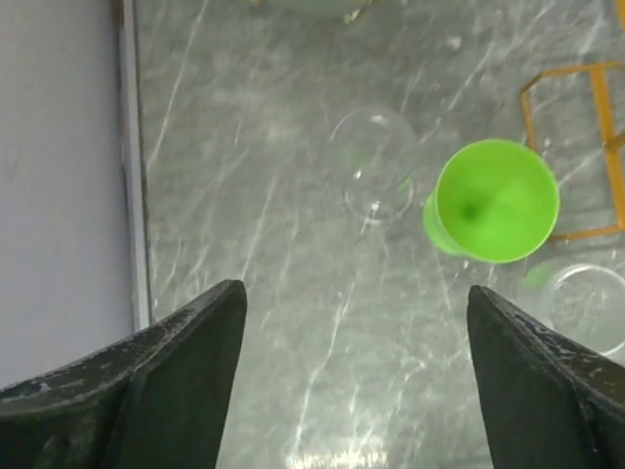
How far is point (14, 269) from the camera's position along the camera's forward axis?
41.2 cm

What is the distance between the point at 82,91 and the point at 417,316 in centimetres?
38.5

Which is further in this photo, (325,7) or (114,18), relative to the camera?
(114,18)

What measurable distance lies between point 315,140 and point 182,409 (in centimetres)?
45.8

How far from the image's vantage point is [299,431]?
0.527 m

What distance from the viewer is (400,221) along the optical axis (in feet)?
1.713

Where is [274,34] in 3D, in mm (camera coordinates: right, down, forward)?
(-38, -203, 547)

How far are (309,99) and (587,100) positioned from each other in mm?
276

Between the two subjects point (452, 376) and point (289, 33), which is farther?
point (289, 33)

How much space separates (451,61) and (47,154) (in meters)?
0.379

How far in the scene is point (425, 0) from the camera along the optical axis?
0.528m

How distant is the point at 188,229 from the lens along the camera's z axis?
551 mm

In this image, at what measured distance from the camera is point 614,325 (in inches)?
13.17

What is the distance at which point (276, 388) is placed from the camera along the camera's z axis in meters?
0.532

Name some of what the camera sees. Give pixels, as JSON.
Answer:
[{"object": "green glass", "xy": [495, 198]}]

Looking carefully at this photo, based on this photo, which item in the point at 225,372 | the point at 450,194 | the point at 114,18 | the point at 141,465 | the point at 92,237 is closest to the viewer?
the point at 141,465

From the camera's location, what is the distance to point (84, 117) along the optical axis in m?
0.524

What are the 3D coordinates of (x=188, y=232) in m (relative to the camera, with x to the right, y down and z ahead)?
(-0.123, -0.002, 0.550)
